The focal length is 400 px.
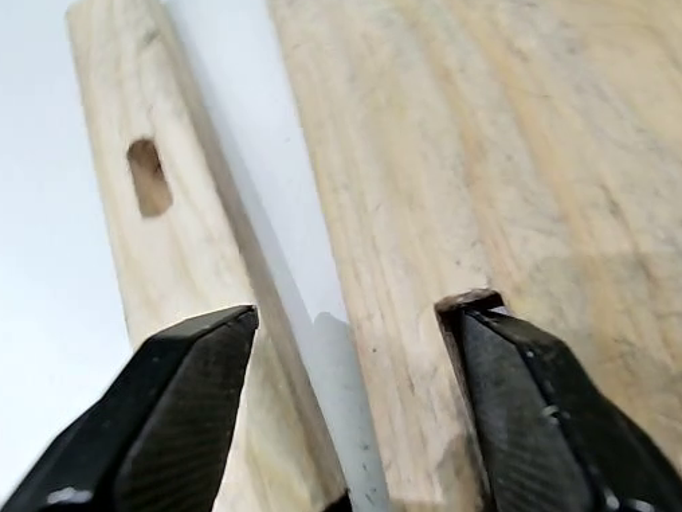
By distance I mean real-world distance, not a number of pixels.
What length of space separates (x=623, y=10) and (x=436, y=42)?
5.1cm

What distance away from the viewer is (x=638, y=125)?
10.2 cm

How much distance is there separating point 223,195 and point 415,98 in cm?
6.3

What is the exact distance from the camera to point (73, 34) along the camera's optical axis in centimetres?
17.1

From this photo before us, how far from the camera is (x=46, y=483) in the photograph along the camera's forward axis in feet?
0.179

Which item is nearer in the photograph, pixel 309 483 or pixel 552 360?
pixel 552 360

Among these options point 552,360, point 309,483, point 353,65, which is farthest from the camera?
point 353,65

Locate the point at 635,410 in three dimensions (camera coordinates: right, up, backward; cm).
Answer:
(6.2, -3.2, -7.9)

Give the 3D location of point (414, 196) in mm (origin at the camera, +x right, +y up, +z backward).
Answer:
(19, 15, -108)

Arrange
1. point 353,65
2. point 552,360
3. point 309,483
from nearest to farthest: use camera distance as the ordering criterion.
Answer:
point 552,360, point 309,483, point 353,65

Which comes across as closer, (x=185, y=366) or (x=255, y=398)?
(x=185, y=366)

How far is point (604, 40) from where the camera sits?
11.2cm

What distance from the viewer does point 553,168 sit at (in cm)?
10.3

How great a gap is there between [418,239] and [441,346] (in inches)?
1.09

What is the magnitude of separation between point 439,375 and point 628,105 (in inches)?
3.33

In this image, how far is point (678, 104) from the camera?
101mm

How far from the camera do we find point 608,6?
0.115 meters

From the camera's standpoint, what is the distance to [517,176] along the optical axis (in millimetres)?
103

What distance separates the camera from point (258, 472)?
0.314 ft

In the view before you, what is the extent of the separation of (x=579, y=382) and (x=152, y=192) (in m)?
0.128

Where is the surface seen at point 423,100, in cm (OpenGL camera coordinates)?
(2.3, 4.3, -11.8)

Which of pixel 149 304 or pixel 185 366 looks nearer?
pixel 185 366
